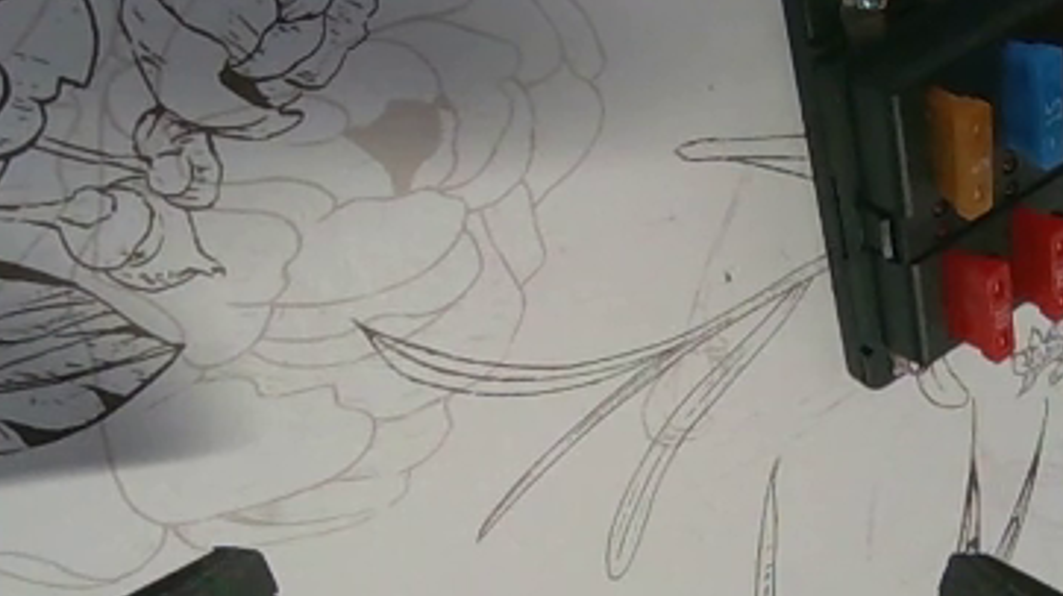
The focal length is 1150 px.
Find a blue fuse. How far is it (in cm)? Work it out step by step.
Pixel: (1035, 107)
Edges: (1035, 45), (1035, 162)
Apparent span = 162 - 45 = 117 px
Physical span ~ 1.8 cm
Depth = focal length * physical span / apparent span = 1150 * 1.8 / 117 = 17.7 cm
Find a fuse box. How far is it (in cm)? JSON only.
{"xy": [970, 22], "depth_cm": 17.4}
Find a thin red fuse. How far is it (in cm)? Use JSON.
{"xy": [976, 283], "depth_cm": 19.5}
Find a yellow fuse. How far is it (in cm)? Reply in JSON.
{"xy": [955, 121], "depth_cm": 17.5}
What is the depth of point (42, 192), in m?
0.136
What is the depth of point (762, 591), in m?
0.247
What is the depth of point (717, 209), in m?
0.189
